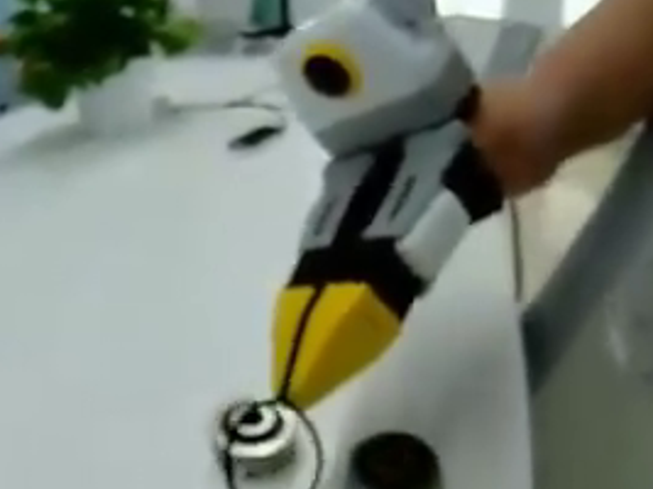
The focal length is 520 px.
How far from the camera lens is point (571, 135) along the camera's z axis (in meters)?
0.265

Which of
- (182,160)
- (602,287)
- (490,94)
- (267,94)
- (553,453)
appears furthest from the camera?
(267,94)

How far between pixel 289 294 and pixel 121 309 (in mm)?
189

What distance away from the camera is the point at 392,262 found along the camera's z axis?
192mm

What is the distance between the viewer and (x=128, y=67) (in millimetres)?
784

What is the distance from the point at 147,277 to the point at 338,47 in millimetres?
255

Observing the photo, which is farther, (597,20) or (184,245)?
(184,245)

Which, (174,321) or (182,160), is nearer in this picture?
(174,321)

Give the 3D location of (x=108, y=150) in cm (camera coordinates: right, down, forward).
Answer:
(-32.9, -15.4, 74.7)

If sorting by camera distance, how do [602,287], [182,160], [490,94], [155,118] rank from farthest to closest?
1. [155,118]
2. [182,160]
3. [602,287]
4. [490,94]

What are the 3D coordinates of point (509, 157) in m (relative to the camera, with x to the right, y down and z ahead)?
(0.093, -0.045, 0.249)

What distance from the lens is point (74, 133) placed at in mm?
882

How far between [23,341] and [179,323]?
0.373 ft

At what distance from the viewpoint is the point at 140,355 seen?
30.2cm

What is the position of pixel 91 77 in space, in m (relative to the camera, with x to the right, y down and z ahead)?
(-0.361, -0.280, 0.743)

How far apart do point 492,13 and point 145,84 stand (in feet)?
14.116

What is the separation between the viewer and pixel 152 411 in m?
0.259

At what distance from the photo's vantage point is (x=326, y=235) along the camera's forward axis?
0.757 ft

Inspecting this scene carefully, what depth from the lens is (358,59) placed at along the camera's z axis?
0.212 metres

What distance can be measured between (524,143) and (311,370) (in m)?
0.161

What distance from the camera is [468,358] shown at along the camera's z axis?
0.312m

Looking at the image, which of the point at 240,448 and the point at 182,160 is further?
the point at 182,160

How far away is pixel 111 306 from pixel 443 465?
25.4cm
